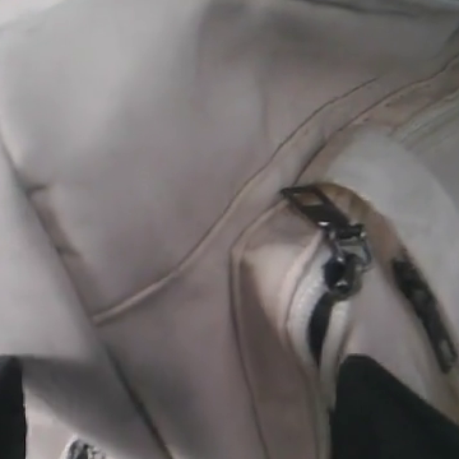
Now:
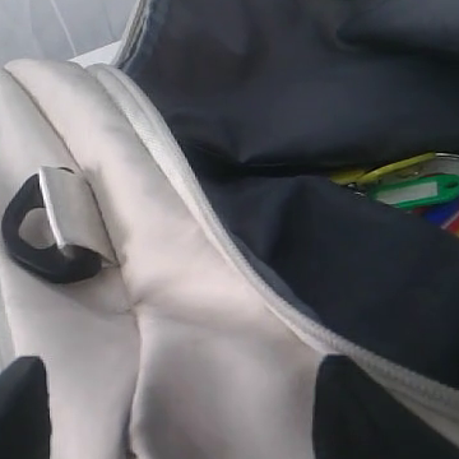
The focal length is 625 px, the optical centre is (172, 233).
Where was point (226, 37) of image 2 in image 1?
out of view
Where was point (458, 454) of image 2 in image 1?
on the gripper
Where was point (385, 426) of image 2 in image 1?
on the gripper
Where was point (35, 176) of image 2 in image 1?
out of view
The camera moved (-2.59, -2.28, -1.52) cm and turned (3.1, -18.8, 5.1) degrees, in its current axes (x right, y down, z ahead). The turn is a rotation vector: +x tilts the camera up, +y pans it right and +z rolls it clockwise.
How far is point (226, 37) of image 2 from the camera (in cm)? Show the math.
In image 1: out of view, so can't triangulate
Depth by eye ≈ 37.5 cm
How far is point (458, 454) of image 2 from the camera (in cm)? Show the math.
In image 1: it moves with the camera, so can't triangulate
Depth by eye ≈ 8.3 cm
